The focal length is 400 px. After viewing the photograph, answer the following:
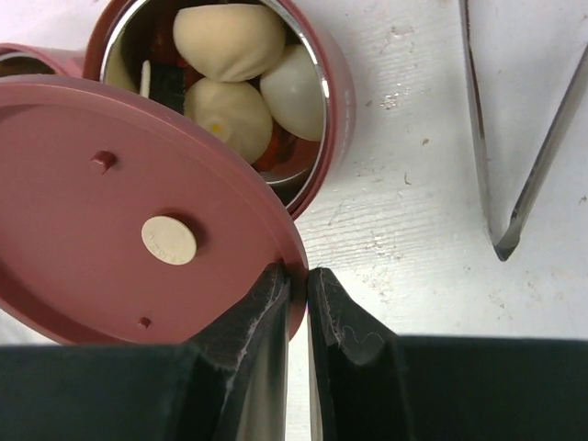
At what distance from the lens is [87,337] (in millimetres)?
193

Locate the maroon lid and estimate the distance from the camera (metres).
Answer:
[76, 184], 0.139 metres

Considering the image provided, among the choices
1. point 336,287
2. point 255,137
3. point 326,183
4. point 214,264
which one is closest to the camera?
point 336,287

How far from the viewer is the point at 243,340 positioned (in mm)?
77

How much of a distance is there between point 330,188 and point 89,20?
9.07 inches

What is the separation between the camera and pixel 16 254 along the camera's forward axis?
0.556 feet

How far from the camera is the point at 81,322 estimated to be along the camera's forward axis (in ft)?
0.64

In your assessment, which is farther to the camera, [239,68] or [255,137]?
[255,137]

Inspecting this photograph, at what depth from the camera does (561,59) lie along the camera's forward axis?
0.755 feet

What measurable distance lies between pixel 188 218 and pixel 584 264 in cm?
26.3

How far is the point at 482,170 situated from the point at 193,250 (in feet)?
0.68

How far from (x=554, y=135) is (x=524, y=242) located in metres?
0.07

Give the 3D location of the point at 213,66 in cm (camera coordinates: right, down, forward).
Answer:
(-4.2, -8.1, 20.9)

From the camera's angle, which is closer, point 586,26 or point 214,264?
point 214,264

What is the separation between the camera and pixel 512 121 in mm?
248

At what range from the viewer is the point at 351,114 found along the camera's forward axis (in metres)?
0.25

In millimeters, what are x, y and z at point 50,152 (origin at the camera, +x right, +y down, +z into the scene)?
(-80, -22, 132)

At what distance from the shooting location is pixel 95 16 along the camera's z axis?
1.022 ft
